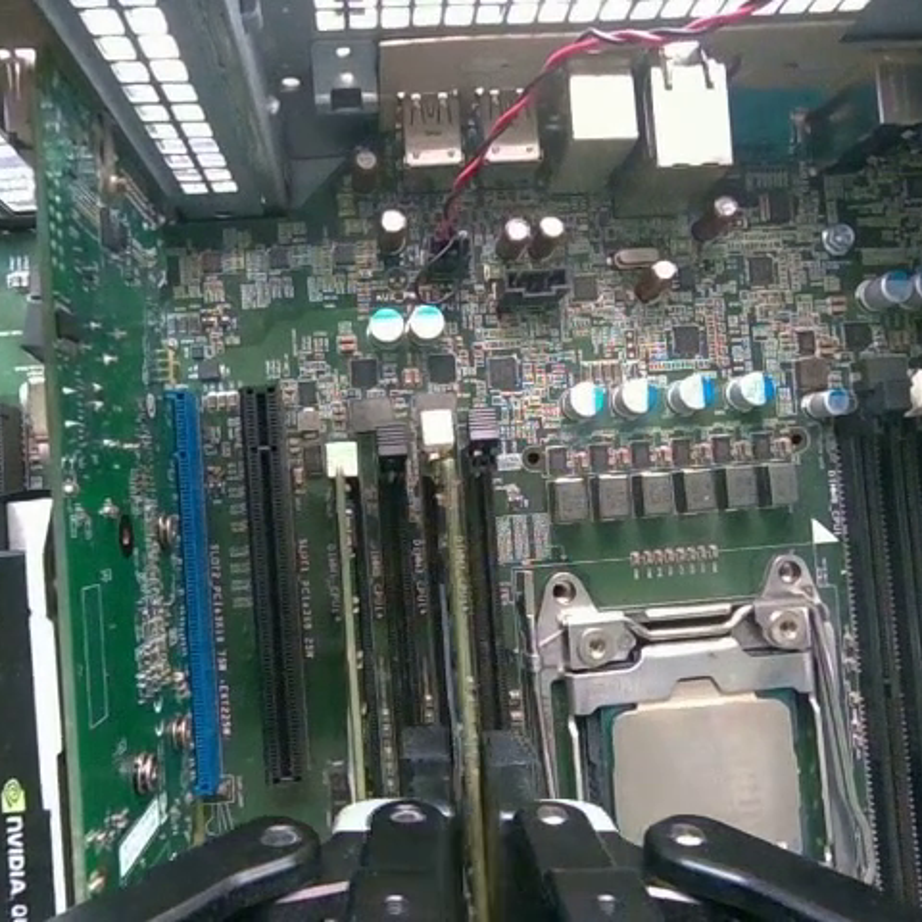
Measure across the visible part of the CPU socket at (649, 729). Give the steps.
Real size ≈ 7.5 cm
Opposite edges: (539, 738), (845, 715)
Size in pixels = √((845 − 539)² + (738 − 715)²) = 307 px
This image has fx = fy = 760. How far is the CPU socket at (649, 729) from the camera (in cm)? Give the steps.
Distance from the camera = focal length × real size / size in pixels = 760 × 7.5 / 307 = 18.6 cm
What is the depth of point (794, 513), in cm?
18.6
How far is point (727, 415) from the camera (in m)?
0.19
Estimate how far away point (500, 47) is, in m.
0.15
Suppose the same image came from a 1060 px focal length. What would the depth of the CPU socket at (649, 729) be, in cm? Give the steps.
Distance from the camera = focal length × real size / size in pixels = 1060 × 7.5 / 307 = 25.9 cm
